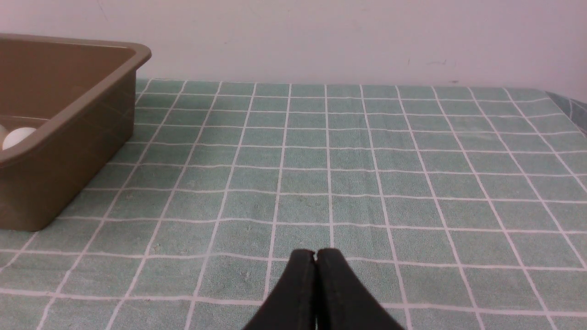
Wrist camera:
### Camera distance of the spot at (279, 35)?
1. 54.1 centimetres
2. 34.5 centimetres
1.

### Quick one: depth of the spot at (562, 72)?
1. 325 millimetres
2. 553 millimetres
2.

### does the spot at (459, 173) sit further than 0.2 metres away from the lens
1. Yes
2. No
1.

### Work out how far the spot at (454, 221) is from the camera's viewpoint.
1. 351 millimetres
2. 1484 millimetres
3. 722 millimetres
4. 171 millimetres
1.

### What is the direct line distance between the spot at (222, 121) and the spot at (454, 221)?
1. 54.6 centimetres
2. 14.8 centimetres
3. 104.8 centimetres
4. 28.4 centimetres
4.

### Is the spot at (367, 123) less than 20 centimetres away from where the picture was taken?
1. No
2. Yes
1.

